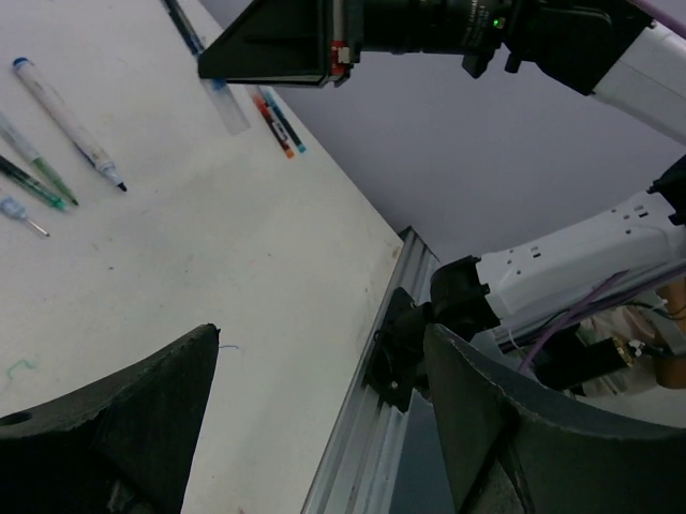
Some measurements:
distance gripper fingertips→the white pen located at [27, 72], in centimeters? About 37.8cm
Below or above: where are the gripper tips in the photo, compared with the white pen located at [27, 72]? Below
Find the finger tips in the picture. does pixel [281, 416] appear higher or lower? Lower
